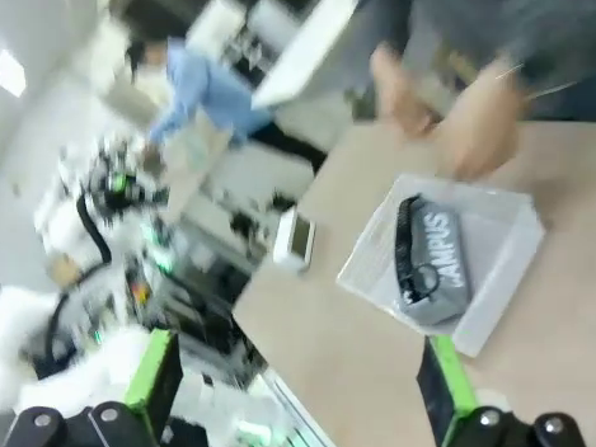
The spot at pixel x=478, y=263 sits 62.8cm from the camera.
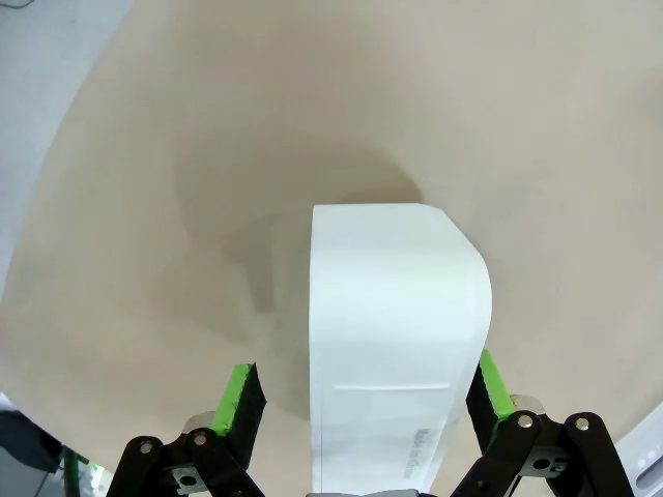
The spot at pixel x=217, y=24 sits 11.7cm from the camera.
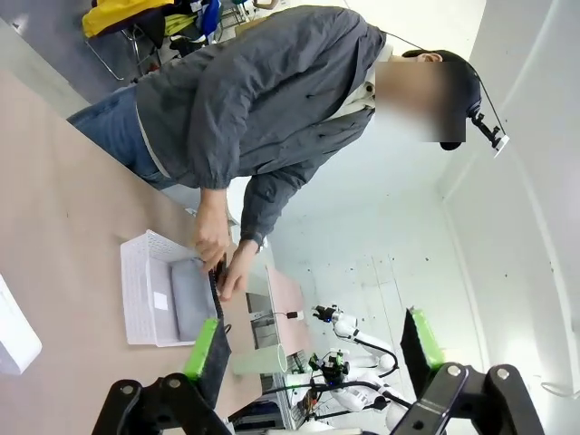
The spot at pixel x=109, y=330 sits 48.5cm from the camera.
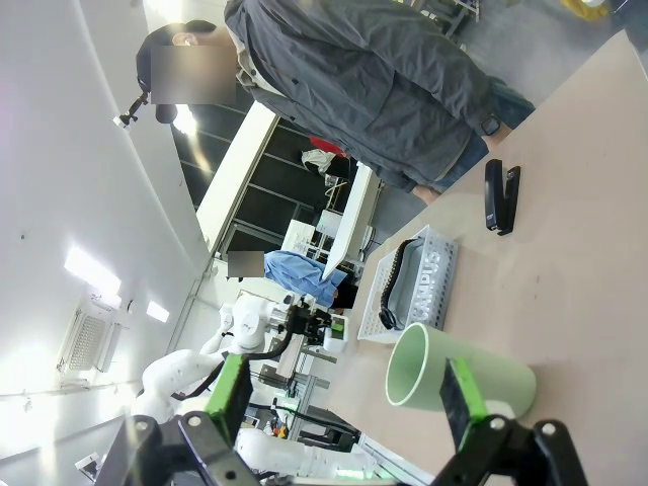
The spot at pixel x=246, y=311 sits 112.9cm from the camera.
